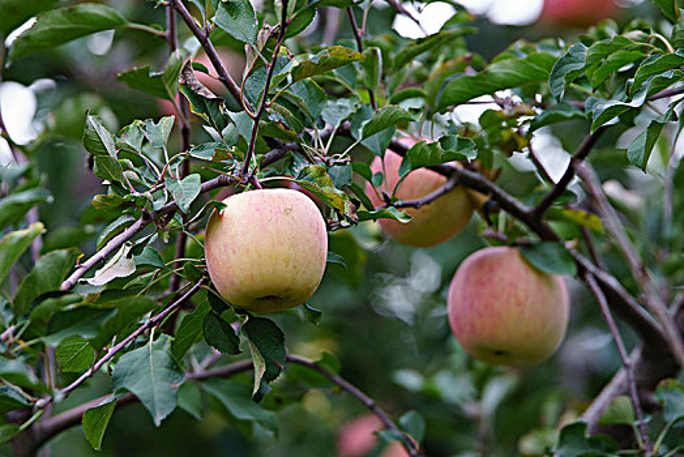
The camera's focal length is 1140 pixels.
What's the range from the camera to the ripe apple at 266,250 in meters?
0.655 m
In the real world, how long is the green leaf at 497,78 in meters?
0.088 m
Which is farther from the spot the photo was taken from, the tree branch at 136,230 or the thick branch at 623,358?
the thick branch
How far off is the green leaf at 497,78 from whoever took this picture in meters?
0.819 m
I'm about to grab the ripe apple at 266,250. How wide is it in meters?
0.075 m
